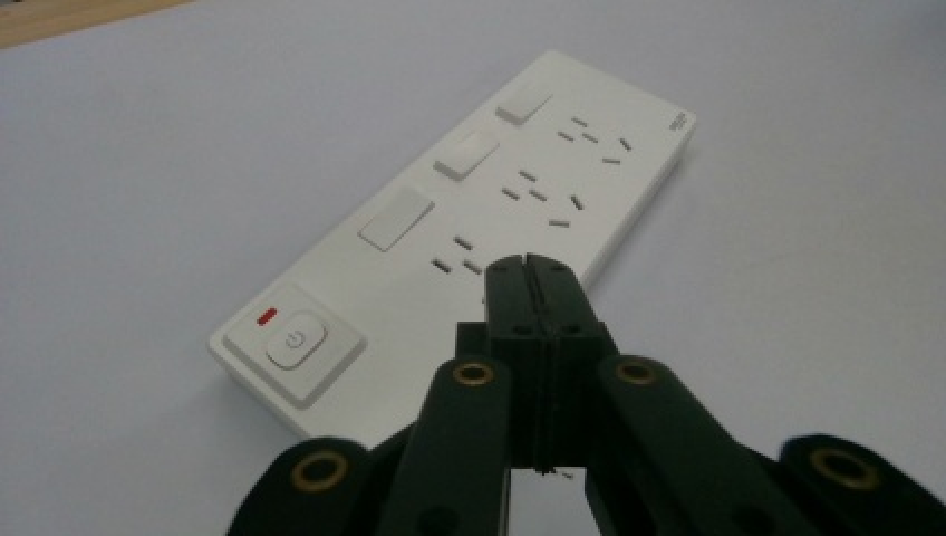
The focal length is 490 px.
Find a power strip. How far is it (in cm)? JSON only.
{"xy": [536, 179], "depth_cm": 20.1}
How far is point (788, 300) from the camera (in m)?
0.20
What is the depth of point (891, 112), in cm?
27.9
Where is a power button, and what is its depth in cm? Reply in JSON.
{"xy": [300, 333], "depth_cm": 15.4}
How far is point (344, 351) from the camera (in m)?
0.15
